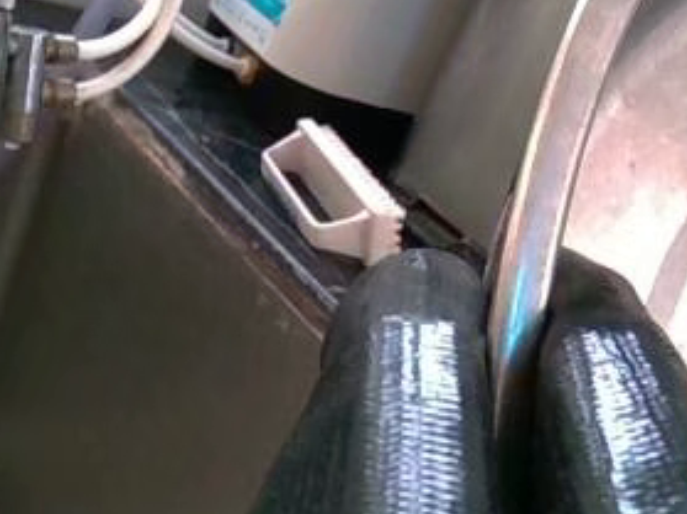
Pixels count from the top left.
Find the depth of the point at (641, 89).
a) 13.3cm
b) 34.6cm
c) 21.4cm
a) 13.3cm
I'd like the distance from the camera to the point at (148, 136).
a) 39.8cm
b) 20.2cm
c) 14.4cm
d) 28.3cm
a) 39.8cm
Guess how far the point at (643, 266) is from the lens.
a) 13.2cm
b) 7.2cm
a) 13.2cm
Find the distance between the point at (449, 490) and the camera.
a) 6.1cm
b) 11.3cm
a) 6.1cm
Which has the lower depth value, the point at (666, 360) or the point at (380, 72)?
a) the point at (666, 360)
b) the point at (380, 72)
a) the point at (666, 360)
